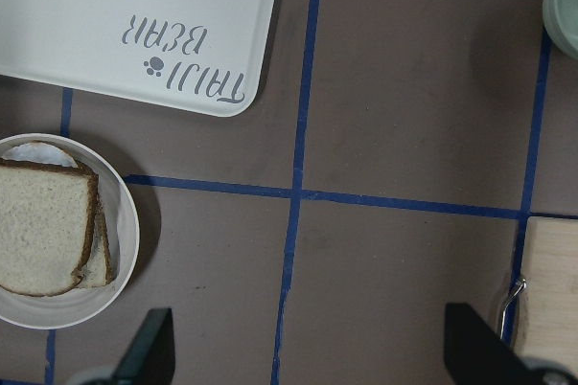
Question: In gripper-forward terms, how far away is the bread at (37, 207) from the tips? Roughly is fine.
Answer: 267 mm

Question: Give me the fingertip distance to the plate at (63, 310). Roughly is fine.
Answer: 397 mm

Question: right shift needed to reach the bread at (37, 207)?
Answer: No

